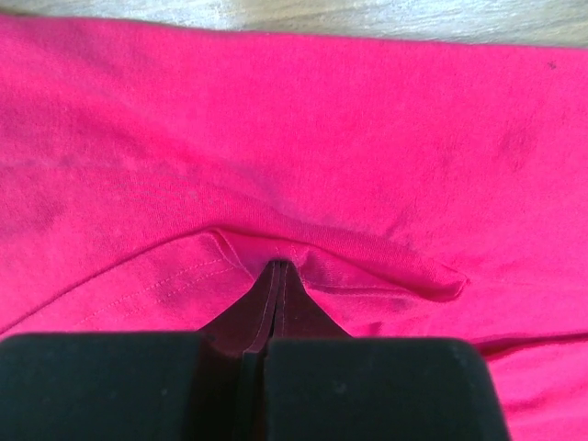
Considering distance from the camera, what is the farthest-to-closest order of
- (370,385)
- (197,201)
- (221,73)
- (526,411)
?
(526,411)
(197,201)
(221,73)
(370,385)

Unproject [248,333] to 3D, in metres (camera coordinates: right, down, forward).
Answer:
(-0.010, 0.023, 0.077)

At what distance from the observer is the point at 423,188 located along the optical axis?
0.136 metres

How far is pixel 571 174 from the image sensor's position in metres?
0.136

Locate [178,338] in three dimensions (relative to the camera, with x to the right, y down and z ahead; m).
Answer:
(-0.011, 0.011, 0.034)

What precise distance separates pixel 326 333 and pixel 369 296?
0.266 feet

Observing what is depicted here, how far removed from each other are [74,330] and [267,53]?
0.470ft

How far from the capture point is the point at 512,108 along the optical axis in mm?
125

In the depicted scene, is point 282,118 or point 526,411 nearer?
point 282,118

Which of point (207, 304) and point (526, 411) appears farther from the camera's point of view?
point (526, 411)

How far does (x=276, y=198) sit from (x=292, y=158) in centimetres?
1.7

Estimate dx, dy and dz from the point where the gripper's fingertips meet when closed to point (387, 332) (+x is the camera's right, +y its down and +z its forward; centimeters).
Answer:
(5.0, 3.3, 2.4)

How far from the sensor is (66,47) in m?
0.107

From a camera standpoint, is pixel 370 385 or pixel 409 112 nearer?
pixel 370 385

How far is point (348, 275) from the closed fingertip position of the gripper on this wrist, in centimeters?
2.9

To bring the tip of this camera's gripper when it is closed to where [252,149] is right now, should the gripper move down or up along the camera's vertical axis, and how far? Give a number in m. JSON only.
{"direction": "up", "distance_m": 0.045}

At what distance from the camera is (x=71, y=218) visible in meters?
0.139

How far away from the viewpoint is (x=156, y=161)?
0.129 m

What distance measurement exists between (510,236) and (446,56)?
79 millimetres

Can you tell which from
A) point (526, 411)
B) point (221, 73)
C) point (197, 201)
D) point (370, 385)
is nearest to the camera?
point (370, 385)

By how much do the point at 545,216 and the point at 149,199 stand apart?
0.519 feet

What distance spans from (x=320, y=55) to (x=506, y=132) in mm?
73

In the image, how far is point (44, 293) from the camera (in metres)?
0.154

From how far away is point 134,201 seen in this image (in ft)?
0.449

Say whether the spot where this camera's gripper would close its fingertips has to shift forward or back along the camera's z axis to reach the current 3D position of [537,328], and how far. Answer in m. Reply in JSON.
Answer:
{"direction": "forward", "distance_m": 0.035}

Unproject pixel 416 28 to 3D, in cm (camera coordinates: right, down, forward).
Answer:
(4.0, -6.5, 11.8)

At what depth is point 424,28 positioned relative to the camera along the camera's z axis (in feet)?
0.388
